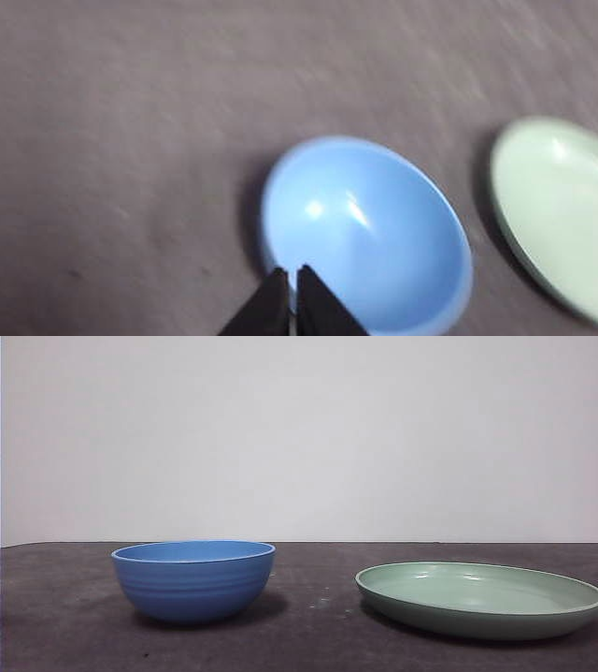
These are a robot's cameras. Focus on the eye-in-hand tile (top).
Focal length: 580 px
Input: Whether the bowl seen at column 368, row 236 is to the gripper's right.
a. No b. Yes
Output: b
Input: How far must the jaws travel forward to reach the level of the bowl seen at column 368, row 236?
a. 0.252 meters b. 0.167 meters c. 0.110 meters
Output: a
